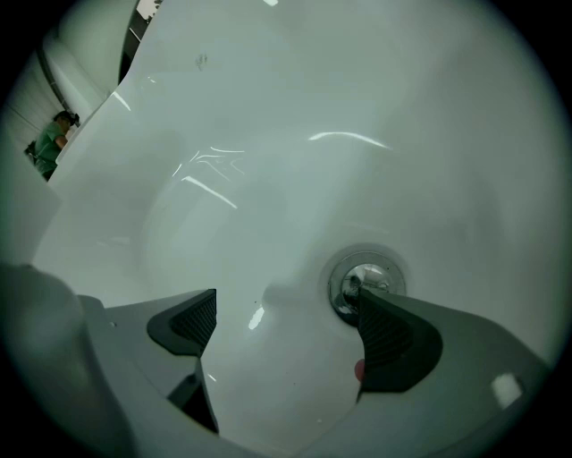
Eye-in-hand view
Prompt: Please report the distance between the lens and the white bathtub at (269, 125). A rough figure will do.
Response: 22 centimetres, roughly.

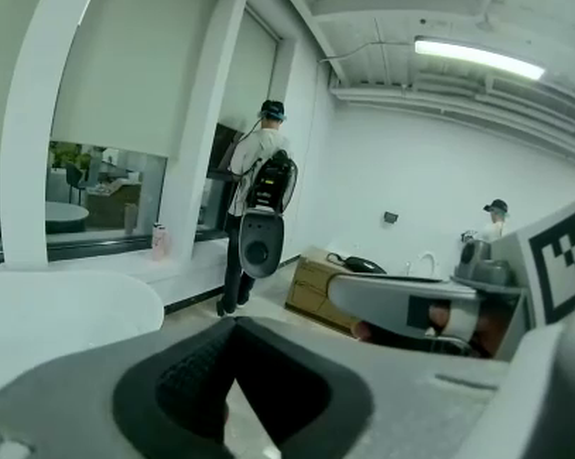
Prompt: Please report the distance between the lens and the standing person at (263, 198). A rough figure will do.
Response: 145 centimetres, roughly.

